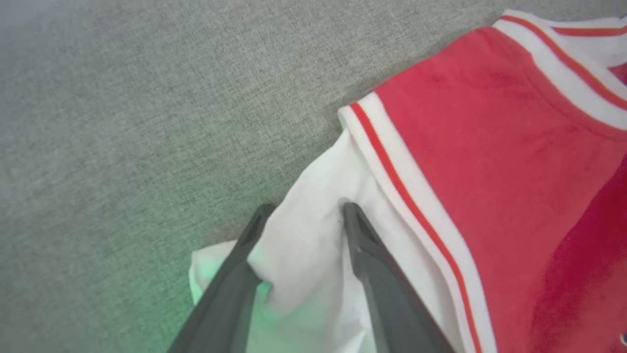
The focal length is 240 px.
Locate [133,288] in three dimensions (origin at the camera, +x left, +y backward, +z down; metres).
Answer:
(0.076, -0.100, 0.052)

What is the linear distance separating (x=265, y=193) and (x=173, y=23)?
87mm

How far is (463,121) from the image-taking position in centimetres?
10.8

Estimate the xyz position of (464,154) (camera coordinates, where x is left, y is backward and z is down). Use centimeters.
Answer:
(-6.6, -10.1, -0.6)

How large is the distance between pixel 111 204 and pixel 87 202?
0.01 metres

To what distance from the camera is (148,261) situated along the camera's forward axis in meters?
0.10

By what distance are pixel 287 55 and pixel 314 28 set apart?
1.9 cm

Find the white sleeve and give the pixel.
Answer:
[299, 244]

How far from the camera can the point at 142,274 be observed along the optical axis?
10.0 centimetres

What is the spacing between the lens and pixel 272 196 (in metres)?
0.11

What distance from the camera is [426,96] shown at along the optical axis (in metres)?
0.11

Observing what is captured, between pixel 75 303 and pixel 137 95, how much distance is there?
0.09 meters

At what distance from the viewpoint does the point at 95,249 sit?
0.324 feet

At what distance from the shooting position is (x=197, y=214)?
0.340 ft

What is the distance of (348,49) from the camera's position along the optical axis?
114 millimetres
